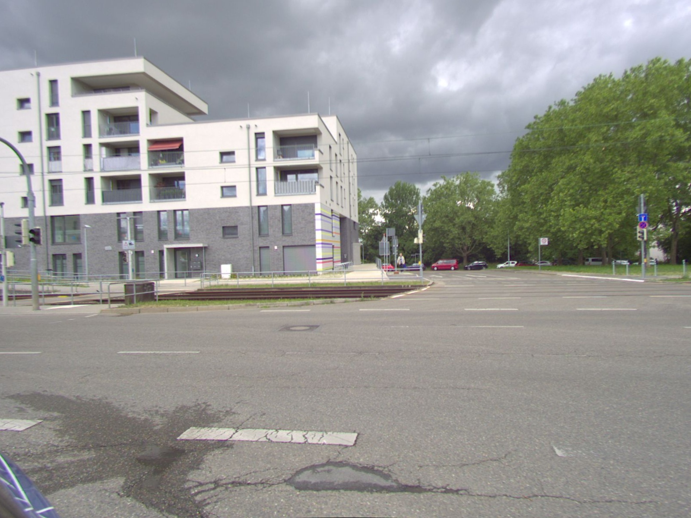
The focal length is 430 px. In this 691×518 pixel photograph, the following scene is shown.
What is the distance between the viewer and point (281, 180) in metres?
38.5

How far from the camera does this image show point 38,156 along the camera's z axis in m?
39.0

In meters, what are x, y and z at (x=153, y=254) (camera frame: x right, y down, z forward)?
(-16.70, -0.43, 37.70)

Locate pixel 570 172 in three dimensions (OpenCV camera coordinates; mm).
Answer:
(19555, -7334, 37106)

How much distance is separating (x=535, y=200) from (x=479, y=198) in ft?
98.2

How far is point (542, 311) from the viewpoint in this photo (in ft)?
36.2

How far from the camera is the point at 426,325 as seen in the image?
905cm

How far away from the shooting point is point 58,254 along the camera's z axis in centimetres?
3892

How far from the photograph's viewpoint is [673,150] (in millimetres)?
37219

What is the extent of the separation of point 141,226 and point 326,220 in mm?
19216

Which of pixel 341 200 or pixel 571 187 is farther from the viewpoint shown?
pixel 341 200

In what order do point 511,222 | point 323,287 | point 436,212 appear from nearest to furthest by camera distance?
point 323,287
point 511,222
point 436,212

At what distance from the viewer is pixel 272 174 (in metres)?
36.1

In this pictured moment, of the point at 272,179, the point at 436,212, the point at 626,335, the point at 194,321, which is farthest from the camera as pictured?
the point at 436,212

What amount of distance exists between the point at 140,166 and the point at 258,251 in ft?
41.9

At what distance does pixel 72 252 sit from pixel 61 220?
3.02 m

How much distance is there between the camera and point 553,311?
36.2ft

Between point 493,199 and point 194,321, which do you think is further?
point 493,199

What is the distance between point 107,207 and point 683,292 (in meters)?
40.5

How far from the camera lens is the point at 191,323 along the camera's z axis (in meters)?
10.6

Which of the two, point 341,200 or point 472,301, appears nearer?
point 472,301

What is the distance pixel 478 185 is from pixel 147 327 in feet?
239

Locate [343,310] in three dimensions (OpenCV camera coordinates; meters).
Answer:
(-0.06, 1.41, 12.09)
